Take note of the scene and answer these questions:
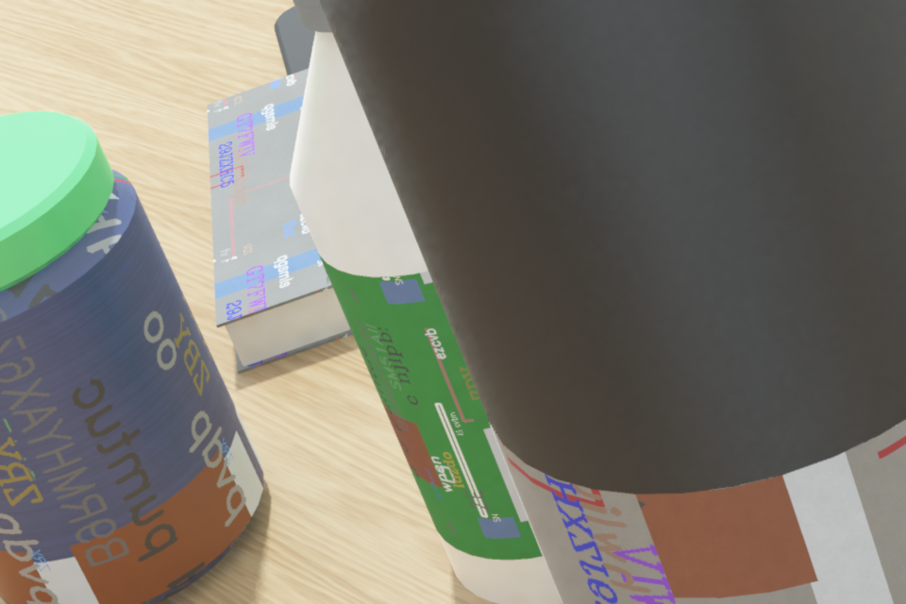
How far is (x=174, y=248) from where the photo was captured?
2.797 ft

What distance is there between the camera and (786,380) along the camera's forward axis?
0.376 m

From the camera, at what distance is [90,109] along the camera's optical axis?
0.966 m

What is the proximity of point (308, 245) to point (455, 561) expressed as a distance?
0.166m

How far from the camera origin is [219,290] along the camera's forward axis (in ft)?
2.561

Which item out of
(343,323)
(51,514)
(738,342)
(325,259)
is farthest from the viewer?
(343,323)

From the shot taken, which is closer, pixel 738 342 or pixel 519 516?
pixel 738 342

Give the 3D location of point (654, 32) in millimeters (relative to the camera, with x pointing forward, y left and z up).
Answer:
(347, -26, 35)

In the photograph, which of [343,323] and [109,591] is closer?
[109,591]

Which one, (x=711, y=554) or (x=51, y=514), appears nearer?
(x=711, y=554)

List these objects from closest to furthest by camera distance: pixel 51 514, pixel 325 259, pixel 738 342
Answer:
pixel 738 342 → pixel 325 259 → pixel 51 514

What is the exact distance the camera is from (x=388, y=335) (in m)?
0.600

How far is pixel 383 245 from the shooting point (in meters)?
0.583

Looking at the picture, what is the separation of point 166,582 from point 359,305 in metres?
0.120

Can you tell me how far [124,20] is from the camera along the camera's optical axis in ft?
3.365

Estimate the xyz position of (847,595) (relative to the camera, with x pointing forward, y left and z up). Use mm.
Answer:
(396, -59, -44)

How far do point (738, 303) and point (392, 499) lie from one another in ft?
1.093

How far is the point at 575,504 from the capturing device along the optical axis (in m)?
0.403

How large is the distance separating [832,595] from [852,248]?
0.189 ft

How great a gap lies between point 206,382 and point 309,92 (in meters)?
0.120

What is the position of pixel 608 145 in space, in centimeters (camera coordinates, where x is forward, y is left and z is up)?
(35.6, -2.1, 2.1)

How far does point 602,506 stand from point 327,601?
277 millimetres

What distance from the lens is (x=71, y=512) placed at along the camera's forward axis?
0.665m
